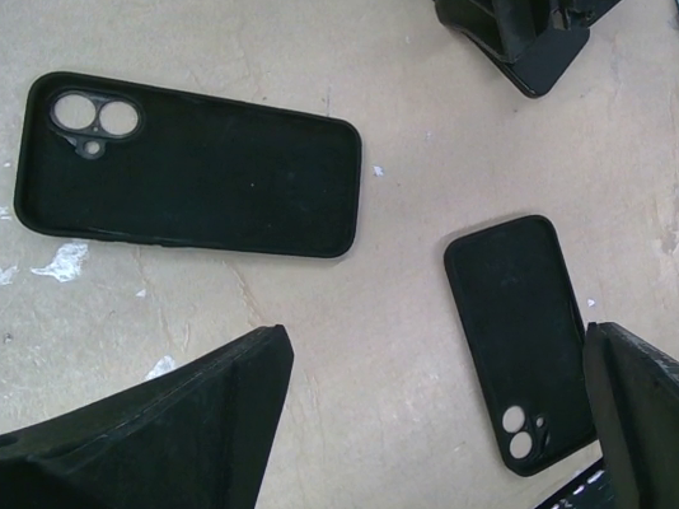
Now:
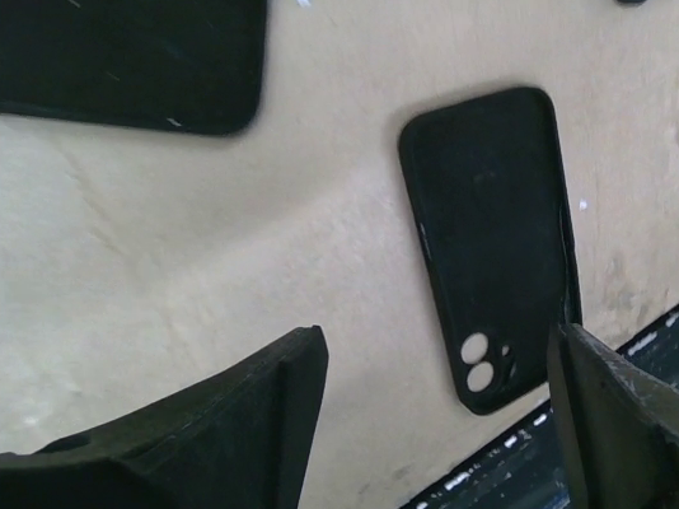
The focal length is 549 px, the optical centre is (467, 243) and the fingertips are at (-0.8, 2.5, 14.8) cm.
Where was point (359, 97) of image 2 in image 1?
[416, 230]
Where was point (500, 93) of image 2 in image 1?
[513, 221]
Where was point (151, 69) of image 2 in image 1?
[290, 220]
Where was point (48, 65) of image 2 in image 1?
[235, 220]
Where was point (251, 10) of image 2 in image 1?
[349, 182]
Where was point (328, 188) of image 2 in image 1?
[397, 293]
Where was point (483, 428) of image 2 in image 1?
[528, 494]
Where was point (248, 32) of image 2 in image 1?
[346, 194]
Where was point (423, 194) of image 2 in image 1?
[463, 295]
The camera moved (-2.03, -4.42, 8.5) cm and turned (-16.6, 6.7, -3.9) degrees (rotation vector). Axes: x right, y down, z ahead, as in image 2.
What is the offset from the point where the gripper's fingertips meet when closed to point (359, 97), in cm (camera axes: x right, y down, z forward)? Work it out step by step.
Same point in image 1: (416, 230)
Lens distortion: small
Without the rotation = (416, 230) rotated by (16.6, -6.7, 3.9) degrees = (352, 57)
Parallax in y = 57 - 97 = -40 px
Pixels from centre = 57 - 243 = -186 px
Depth = (focal length · move down - pixels from centre · move ahead) / parallax = (549 · (-4.42) - (-186) · 8.5) / (-40) = (-2426.58 - (-1581)) / (-40) = -845.58 / (-40) = 21.1 cm
Right of the camera = (x - centre x) · depth / focal length = (359 - 467) · 21.1 / 549 = -4.2 cm
Down from the camera = (y - centre y) · depth / focal length = (97 - 243) · 21.1 / 549 = -5.6 cm
From the fingertips = (right, down, depth) - fingertips = (-4.2, -5.6, 21.1) - (-0.8, 2.5, 14.8) = (-3.4, -8.1, 6.3) cm
Between the fingers? no
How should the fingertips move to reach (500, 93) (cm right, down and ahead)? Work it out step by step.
Same point in image 1: (513, 221)
Lens distortion: small
Without the rotation = (513, 221) rotated by (16.6, -6.7, 3.9) degrees = (456, 57)
Parallax in x = 456 - 500 = -44 px
Pixels from centre = 456 - 467 = -11 px
Depth = (focal length · move right - pixels from centre · move ahead) / parallax = (549 · (-2.03) - (-11) · 8.5) / (-44) = (-1114.47 - (-93.5)) / (-44) = -1020.97 / (-44) = 23.2 cm
Right of the camera = (x - centre x) · depth / focal length = (500 - 467) · 23.2 / 549 = 1.4 cm
Down from the camera = (y - centre y) · depth / focal length = (93 - 243) · 23.2 / 549 = -6.3 cm
From the fingertips = (right, down, depth) - fingertips = (1.4, -6.3, 23.2) - (-0.8, 2.5, 14.8) = (2.2, -8.8, 8.4) cm
Between the fingers? no
